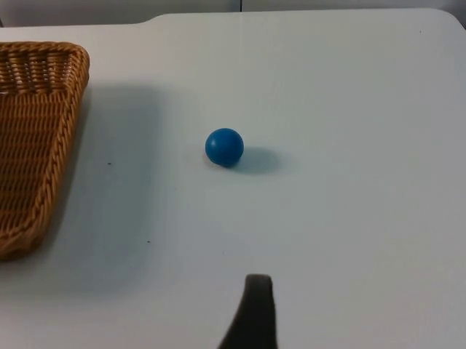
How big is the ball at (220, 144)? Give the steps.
Actual span ≈ 4.4 cm
Opposite edges: (206, 138), (242, 155)
Apparent span = √((242 - 206)² + (155 - 138)²) = 40 px
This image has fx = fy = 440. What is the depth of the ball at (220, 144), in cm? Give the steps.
Distance = focal length × actual span / apparent span = 440 × 4.4 / 40 = 48.4 cm
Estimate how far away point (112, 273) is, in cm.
42.7
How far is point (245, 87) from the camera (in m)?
0.62
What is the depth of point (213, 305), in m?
0.41
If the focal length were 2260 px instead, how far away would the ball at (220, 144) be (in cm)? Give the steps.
Distance = focal length × actual span / apparent span = 2260 × 4.4 / 40 = 248.6 cm
